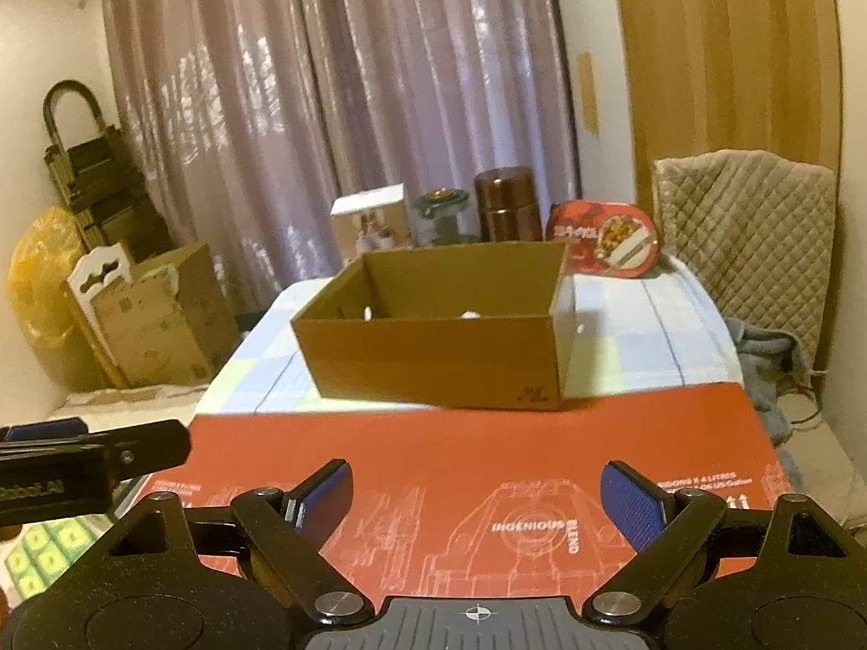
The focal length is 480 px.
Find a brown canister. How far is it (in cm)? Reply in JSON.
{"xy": [504, 191], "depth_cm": 77.3}
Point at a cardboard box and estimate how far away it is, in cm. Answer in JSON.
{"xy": [385, 334], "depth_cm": 54.2}
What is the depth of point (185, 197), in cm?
171.0
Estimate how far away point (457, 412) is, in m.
0.58
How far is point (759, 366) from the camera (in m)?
0.88
